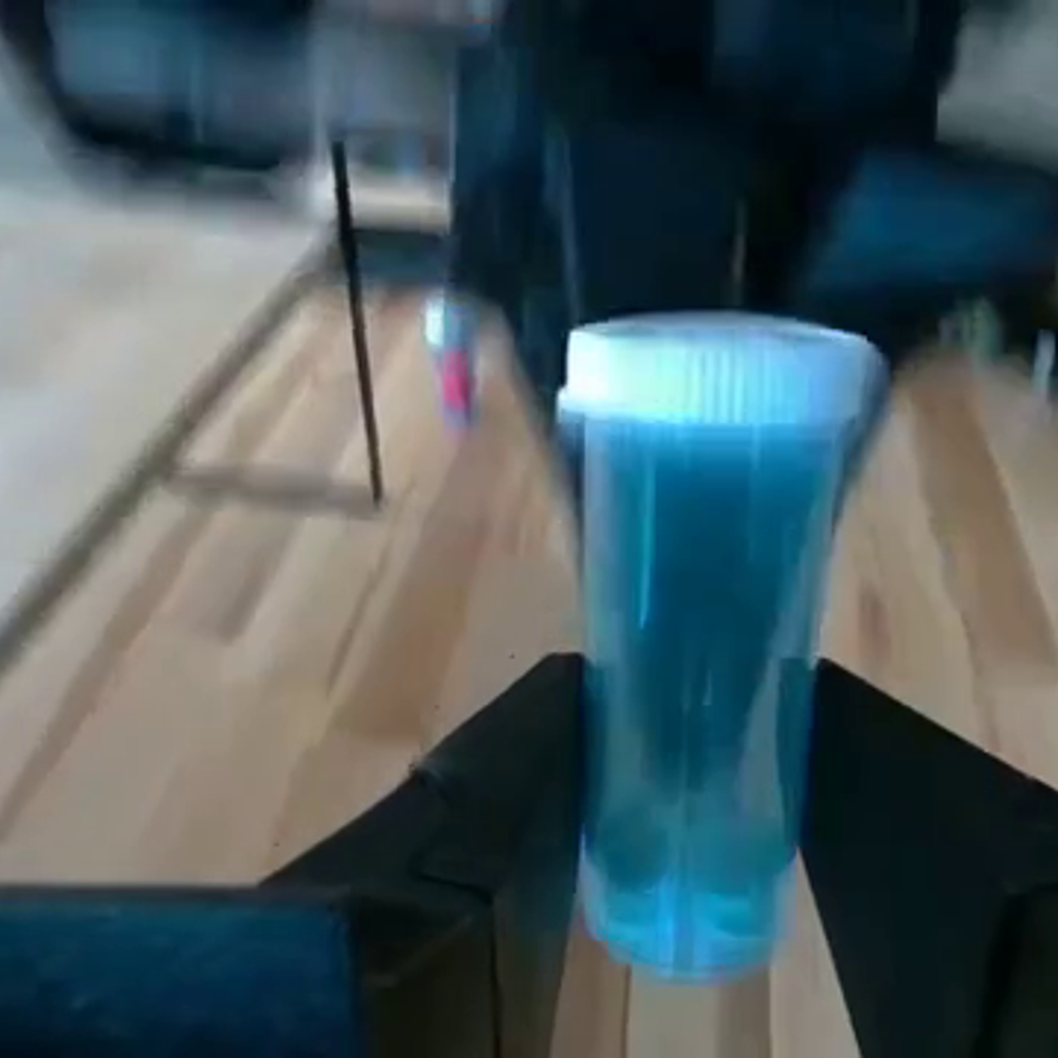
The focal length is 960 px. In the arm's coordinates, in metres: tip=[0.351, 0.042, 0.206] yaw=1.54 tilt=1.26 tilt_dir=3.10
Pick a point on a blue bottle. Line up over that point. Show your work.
Blue bottle: pixel (695, 636)
Going straight down, the gripper lands at: (702, 702)
Error right in the picture ≈ -0.004 m
Error up in the picture ≈ -0.010 m, ignoring height (the point only appears above the landing spot because of the viewpoint)
Picture right, in the arm's axes = (cos(yaw), sin(yaw)) = (cos(1.54), sin(1.54)) = (0.031, 1.000)
Picture up, in the arm's axes = (-sin(yaw), cos(yaw)) = (-1.000, 0.031)
Move = error right × picture right + error up × picture up = -0.004 × (0.031, 1.000) + (-0.010) × (-1.000, 0.031) = (0.010, -0.004) m
Target = tip + move = (0.351, 0.042) + (0.010, -0.004) = (0.361, 0.038) m
Length of the move = √(0.010² + (-0.004)²) = 0.011 m
Lined up before the move (within 0.02 m)? 0.011 < 0.02, so yes
